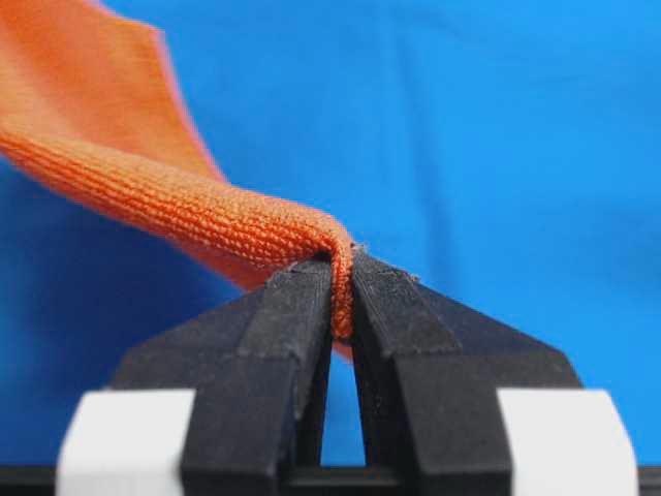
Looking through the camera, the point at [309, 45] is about 41.2 cm away.
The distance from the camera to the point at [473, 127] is 38.5 cm.
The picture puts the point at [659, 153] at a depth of 38.0 cm.
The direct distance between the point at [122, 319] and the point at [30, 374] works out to 4.8 cm.
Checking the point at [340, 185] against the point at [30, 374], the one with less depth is the point at [30, 374].
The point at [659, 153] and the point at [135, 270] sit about 30.2 cm from each other.
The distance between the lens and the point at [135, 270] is 33.6 cm.
